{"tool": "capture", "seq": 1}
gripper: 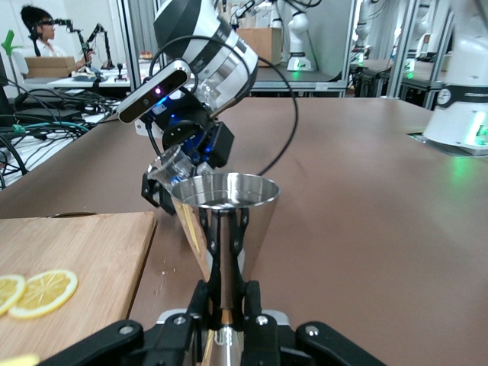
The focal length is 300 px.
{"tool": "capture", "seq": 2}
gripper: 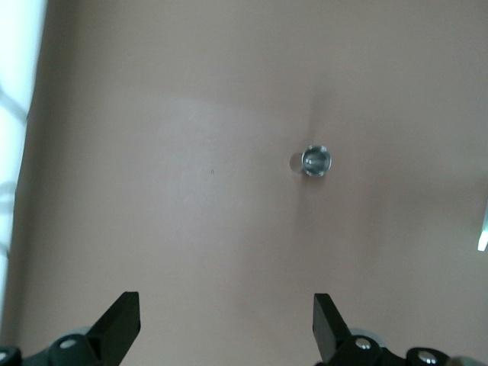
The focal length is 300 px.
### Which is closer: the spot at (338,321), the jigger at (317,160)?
spot at (338,321)

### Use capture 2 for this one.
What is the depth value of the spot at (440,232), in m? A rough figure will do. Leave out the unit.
0.60

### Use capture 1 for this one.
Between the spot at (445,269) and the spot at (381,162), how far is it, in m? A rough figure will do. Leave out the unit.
0.35

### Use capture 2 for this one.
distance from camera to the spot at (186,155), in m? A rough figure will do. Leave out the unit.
0.57

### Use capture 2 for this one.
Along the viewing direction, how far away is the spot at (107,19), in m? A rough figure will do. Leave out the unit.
0.55

